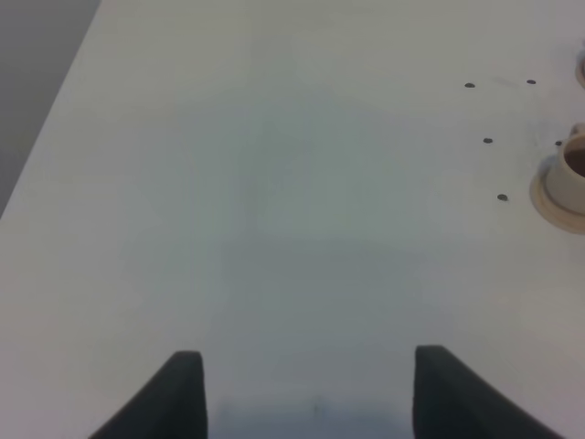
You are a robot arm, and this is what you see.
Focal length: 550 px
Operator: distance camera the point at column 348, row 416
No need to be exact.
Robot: Approximately 12 inches.
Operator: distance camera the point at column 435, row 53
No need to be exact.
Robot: Approximately 20 inches.
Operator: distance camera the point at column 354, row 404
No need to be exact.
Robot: Approximately 13 inches.
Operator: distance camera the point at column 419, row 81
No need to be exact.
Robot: Approximately 19 inches.
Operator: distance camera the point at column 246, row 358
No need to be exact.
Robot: Approximately 13 inches.
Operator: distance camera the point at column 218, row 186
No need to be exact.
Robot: Approximately 17 inches.
